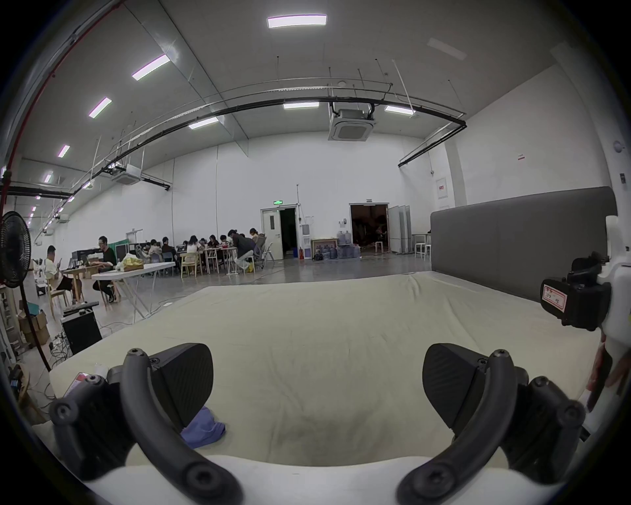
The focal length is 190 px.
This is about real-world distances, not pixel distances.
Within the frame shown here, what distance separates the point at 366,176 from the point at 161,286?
7842mm

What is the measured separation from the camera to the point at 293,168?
22.525ft

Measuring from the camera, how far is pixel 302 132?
674.2 cm

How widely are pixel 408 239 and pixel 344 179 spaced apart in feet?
11.082

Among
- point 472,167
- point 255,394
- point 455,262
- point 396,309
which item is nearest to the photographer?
point 255,394

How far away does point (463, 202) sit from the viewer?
19.307 feet

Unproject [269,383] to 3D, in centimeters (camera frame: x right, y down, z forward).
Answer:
(-11.5, 32.4, 38.4)

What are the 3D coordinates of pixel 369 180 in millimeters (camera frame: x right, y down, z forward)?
(2187, -2932, 7036)

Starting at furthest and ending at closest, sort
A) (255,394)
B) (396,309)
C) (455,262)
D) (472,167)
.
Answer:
1. (472,167)
2. (455,262)
3. (396,309)
4. (255,394)

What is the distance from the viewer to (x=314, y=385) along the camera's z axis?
0.377 m

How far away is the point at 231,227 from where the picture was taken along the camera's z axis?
22.760 ft

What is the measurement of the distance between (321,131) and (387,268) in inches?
242.32

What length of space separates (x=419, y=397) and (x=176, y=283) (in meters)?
5.132

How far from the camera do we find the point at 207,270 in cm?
523.6

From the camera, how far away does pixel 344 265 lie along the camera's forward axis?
5.299 meters

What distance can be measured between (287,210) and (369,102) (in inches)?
196.89

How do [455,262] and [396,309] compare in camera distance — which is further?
[455,262]

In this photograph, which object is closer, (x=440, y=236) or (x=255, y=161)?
(x=440, y=236)

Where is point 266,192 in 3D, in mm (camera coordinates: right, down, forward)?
(-1936, -2388, 6907)

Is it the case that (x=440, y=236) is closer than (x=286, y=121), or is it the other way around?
(x=440, y=236)

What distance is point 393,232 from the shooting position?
266.90 inches

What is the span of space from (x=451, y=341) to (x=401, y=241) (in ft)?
21.293

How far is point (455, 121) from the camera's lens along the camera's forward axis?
315.4 cm
